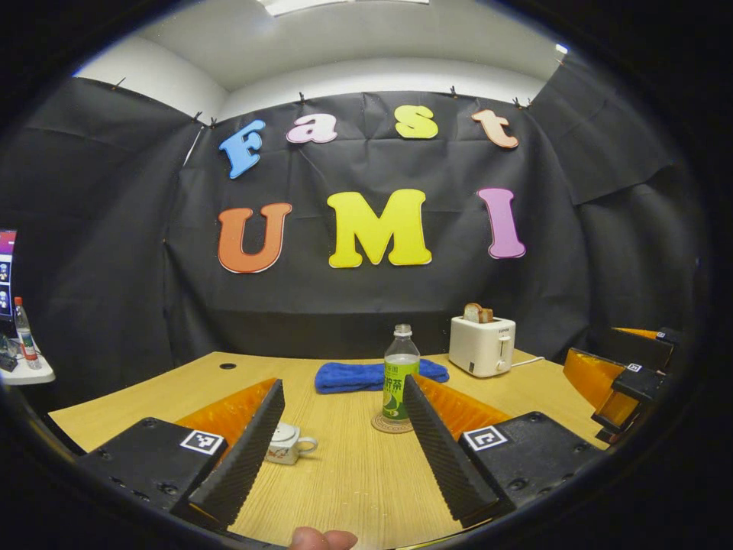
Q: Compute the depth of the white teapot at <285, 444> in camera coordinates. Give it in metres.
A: 0.222
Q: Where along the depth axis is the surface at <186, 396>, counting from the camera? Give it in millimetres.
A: 361
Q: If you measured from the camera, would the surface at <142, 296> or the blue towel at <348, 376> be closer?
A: blue towel at <348, 376>
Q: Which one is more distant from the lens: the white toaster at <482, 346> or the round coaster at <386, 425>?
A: white toaster
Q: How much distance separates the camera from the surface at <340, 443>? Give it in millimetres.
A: 292
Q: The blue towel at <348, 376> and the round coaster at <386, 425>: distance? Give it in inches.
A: 8.1
